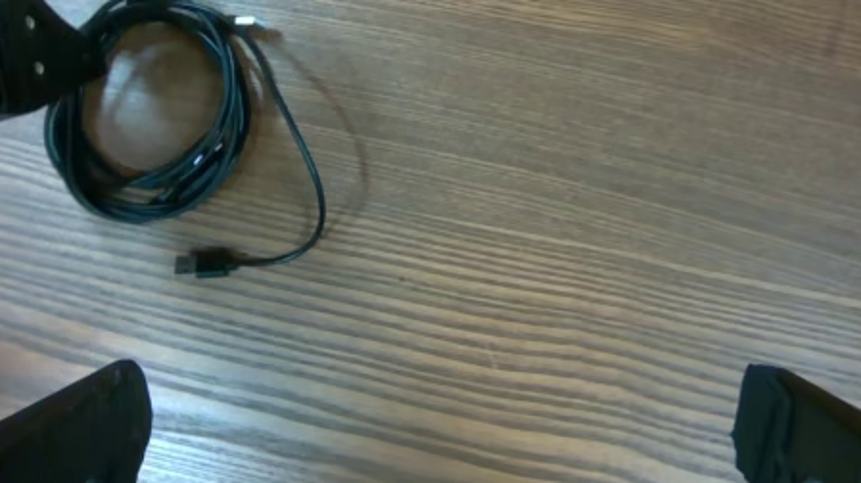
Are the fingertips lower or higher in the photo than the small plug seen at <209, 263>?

lower

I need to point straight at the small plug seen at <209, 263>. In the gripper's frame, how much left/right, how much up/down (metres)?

left by 0.140 metres; down by 0.126 metres

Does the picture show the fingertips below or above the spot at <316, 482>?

above

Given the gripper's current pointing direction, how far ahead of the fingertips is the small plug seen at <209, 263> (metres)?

0.227 metres

